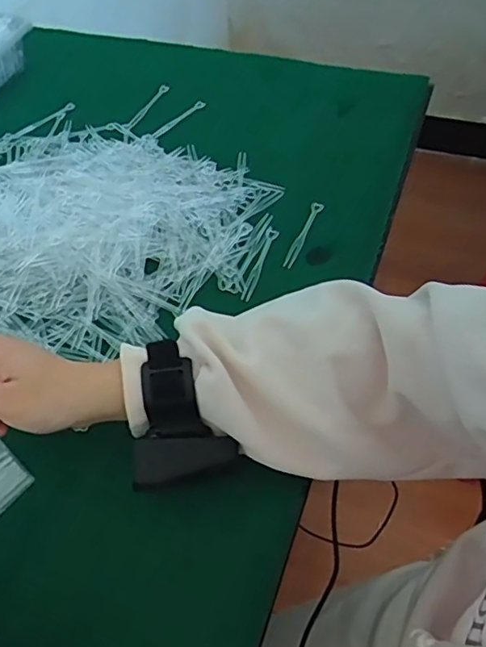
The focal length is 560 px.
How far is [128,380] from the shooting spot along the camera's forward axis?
1.240ft

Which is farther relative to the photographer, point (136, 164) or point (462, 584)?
point (136, 164)

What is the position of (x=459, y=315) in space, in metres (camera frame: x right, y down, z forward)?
(0.132, -0.005, 0.352)

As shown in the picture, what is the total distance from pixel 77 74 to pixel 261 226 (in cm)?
41.2

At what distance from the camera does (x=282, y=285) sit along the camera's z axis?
0.502 m

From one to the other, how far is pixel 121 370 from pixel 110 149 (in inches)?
12.04

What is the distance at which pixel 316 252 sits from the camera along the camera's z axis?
527 millimetres

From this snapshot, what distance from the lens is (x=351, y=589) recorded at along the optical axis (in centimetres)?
55.2

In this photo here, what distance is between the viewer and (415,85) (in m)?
0.650

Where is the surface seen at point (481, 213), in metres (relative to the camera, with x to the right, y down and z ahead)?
(0.644, -0.299, 1.555)

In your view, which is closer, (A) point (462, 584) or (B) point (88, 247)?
(A) point (462, 584)

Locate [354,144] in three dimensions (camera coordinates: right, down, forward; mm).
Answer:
(125, -200, 634)

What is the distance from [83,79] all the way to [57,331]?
44.2 cm

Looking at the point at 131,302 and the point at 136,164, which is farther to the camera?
the point at 136,164

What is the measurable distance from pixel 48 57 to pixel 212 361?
0.610 meters

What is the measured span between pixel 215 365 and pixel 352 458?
4.57 inches

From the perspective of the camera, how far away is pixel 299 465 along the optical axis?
38.7 centimetres

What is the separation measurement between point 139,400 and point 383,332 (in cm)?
17.0

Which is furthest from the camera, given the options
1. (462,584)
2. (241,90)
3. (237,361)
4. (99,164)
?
(241,90)

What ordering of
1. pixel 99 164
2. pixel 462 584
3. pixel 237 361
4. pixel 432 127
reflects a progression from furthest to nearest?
pixel 432 127 → pixel 99 164 → pixel 462 584 → pixel 237 361

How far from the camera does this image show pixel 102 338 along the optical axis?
47.5 centimetres

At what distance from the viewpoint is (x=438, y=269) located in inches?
63.74

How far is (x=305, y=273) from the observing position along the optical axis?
51.0 centimetres
